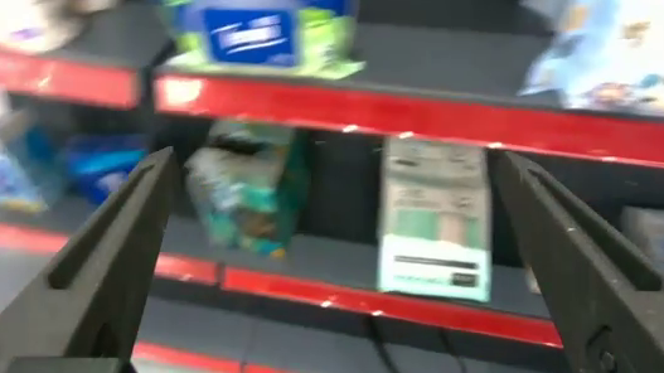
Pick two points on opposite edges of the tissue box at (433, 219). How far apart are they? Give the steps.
Actual size: about 17.7 cm
Endpoints: (380, 217), (487, 222)
Apparent size = sqrt((487 - 380)^2 + (222 - 217)^2) = 107 px
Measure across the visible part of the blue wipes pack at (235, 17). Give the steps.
Actual size: about 18.9 cm
Endpoints: (164, 17), (354, 17)
Apparent size = 354 - 164 = 190 px
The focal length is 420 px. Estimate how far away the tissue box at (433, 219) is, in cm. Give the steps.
Distance from the camera = focal length * actual size / apparent size = 420 * 17.7 / 107 = 69.5 cm
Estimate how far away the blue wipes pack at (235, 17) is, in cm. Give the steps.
Distance from the camera = focal length * actual size / apparent size = 420 * 18.9 / 190 = 41.8 cm
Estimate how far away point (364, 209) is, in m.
0.804
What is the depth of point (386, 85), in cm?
41.6
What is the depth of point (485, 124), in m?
0.405
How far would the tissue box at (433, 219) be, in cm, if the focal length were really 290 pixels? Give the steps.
Distance from the camera = focal length * actual size / apparent size = 290 * 17.7 / 107 = 48.0 cm
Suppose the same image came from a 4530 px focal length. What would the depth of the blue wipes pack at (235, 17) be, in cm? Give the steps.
Distance from the camera = focal length * actual size / apparent size = 4530 * 18.9 / 190 = 450.6 cm
